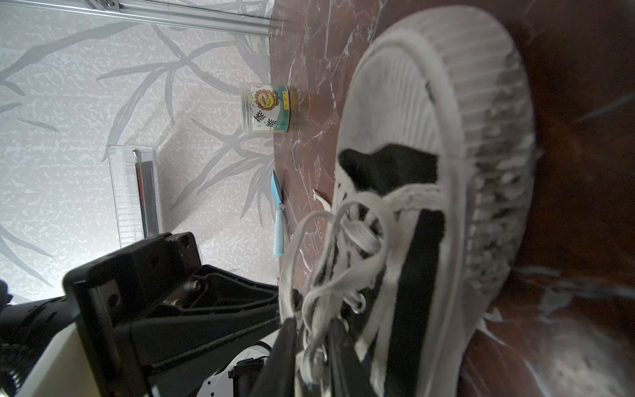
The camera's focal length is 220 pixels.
Is the spot at pixel x=440, y=126 more remote from the camera than the spot at pixel x=272, y=152? True or false? false
I'd like to know which is nearer the camera: the spot at pixel x=149, y=203 or the spot at pixel x=555, y=292. Use a full sentence. Looking at the spot at pixel x=149, y=203 and the spot at pixel x=555, y=292, the camera sits closer to the spot at pixel x=555, y=292.
Along the viewing direction, how far away is the spot at pixel x=83, y=192? Use a full sentence. Judging by eye, the spot at pixel x=83, y=192 is 23.3 in from the camera.
Checking: how far is the spot at pixel x=149, y=203 from the spot at pixel x=440, y=126? Use a full sentence. The spot at pixel x=149, y=203 and the spot at pixel x=440, y=126 are 26.4 in apart.
